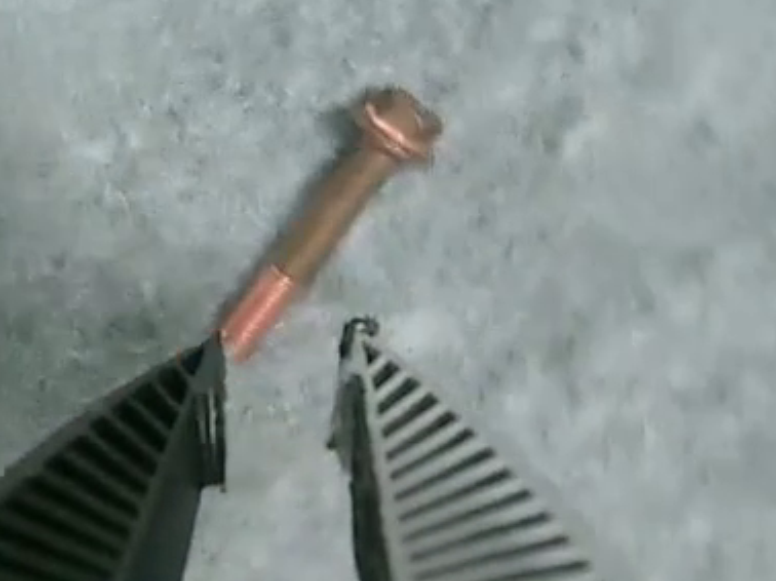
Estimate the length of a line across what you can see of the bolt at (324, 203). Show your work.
Real size ~ 7.0 cm
Endpoints: (215, 322), (420, 100)
Apparent size = sqrt((420 - 215)**2 + (322 - 100)**2) = 302 px
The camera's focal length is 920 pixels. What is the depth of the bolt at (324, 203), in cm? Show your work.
Depth = focal length * real size / apparent size = 920 * 7.0 / 302 = 21.3 cm
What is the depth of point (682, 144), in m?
0.18
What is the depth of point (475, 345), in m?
0.20
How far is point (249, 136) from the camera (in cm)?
21.1
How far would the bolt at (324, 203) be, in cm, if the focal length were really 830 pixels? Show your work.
Depth = focal length * real size / apparent size = 830 * 7.0 / 302 = 19.2 cm
